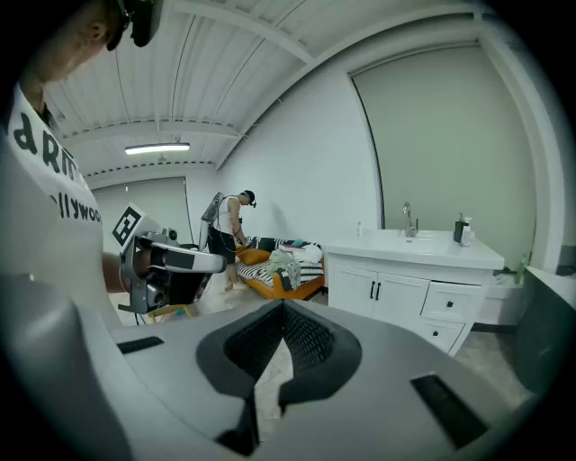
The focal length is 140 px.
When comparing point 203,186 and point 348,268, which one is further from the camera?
point 203,186

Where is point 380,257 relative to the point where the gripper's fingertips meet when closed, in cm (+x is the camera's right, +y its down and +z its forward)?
(50.4, 8.4, 52.3)

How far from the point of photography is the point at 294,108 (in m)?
1.398

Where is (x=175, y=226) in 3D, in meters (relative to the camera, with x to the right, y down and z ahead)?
(-2.971, -0.126, 3.036)

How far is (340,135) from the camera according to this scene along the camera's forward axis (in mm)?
1107

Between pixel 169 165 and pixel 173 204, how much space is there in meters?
1.087

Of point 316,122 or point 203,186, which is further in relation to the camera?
point 203,186

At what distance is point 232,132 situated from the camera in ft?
6.971

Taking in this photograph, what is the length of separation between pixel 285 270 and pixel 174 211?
3.632 m

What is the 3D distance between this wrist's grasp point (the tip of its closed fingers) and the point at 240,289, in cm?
200.1

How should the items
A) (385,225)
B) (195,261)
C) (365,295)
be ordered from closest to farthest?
(195,261) < (365,295) < (385,225)

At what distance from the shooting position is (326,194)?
135.7 centimetres

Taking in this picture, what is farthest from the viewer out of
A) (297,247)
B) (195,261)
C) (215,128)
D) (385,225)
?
(215,128)

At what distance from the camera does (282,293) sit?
1.127 metres

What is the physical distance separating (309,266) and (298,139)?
148.6 centimetres

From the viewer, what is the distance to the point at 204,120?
1.737m

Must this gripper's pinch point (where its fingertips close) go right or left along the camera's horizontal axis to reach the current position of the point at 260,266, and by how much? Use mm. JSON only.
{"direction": "left", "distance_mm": 316}

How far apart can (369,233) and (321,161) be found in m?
0.870

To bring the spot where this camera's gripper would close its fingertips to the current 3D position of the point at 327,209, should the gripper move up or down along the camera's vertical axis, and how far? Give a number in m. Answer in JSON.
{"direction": "up", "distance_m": 0.283}

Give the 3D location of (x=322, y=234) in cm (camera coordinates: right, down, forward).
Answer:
(40.4, 3.8, 147.9)

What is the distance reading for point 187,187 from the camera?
314.1 centimetres

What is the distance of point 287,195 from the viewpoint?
5.821 feet

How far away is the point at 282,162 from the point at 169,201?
327.4 centimetres

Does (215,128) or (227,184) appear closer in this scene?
(215,128)

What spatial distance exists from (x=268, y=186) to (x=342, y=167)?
3.890 ft

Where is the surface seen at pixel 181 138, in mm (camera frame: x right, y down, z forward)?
(-2064, -1831, 1960)

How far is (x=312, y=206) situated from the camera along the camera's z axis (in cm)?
151.5
